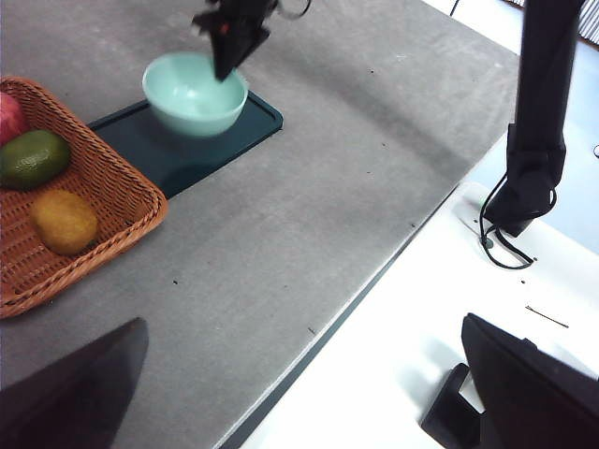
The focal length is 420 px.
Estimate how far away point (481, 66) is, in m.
0.899
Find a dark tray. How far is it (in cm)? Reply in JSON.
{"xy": [173, 159], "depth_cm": 57.3}
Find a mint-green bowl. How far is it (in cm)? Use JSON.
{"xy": [197, 105], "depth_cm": 58.7}
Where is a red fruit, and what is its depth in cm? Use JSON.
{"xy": [13, 123], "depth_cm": 47.3}
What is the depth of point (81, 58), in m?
0.663
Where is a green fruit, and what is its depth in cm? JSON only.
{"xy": [38, 154], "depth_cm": 46.4}
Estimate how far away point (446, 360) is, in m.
0.479
